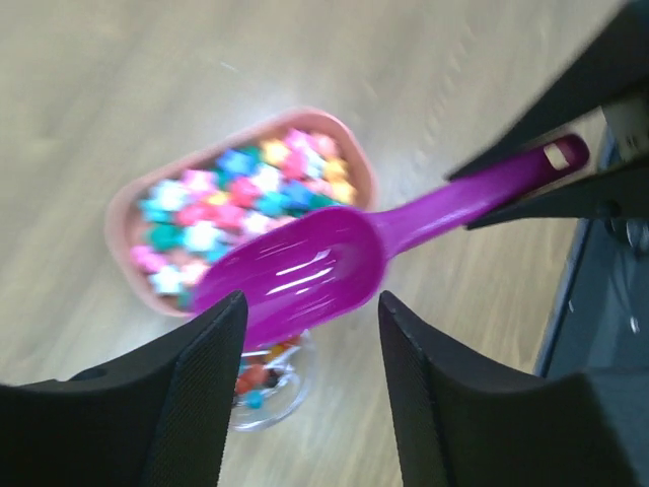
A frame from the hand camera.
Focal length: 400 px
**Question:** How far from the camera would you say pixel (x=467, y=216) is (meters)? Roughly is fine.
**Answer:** 0.19 m.

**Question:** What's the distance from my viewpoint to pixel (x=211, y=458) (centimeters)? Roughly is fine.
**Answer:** 11 cm.

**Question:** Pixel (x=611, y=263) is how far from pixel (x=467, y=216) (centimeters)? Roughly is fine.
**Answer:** 32 cm.

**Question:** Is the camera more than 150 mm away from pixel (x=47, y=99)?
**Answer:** Yes.

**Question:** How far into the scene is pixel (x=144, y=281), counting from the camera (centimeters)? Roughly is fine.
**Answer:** 28 cm.

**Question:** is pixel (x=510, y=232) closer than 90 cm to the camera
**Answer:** Yes.

